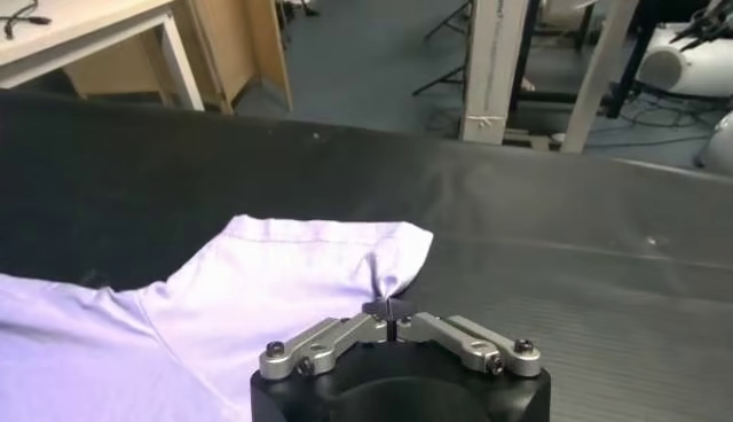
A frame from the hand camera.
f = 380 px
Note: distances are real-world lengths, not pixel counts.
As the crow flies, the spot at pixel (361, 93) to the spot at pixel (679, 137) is 164 centimeters.
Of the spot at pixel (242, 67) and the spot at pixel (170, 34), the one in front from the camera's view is the spot at pixel (170, 34).
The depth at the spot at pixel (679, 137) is 177 centimeters.
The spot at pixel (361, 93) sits 227 centimeters from the camera.
